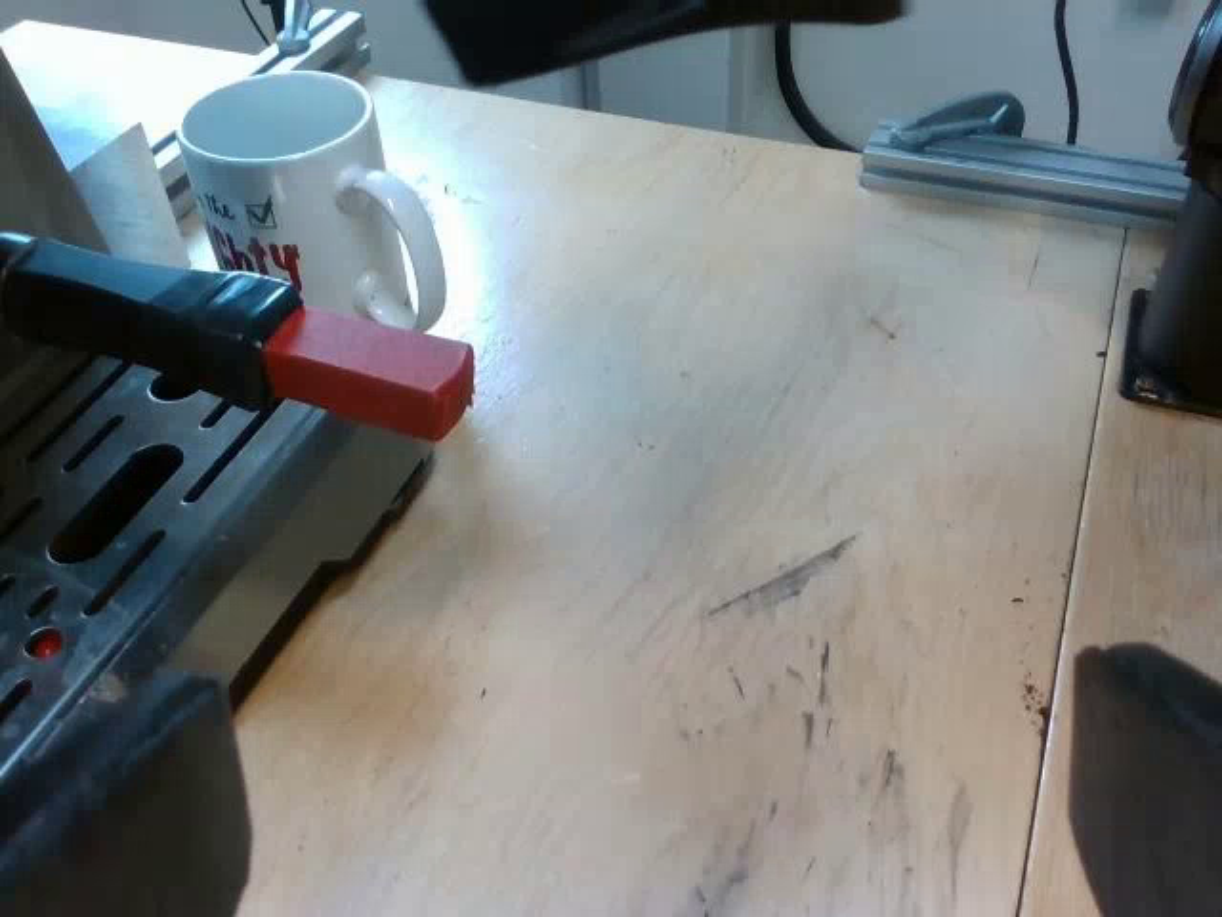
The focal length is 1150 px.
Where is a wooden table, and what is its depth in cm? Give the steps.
Position in the image: (764, 478)
Edges: (410, 512), (1063, 614)
Apparent size = √((1063 - 410)² + (614 - 512)²) = 661 px
Physical size ≈ 24.3 cm
Distance from the camera = focal length · physical size / apparent size = 1150 · 24.3 / 661 = 42.3 cm
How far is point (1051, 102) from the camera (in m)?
1.31
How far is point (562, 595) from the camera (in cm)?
41.9
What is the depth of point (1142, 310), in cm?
52.7
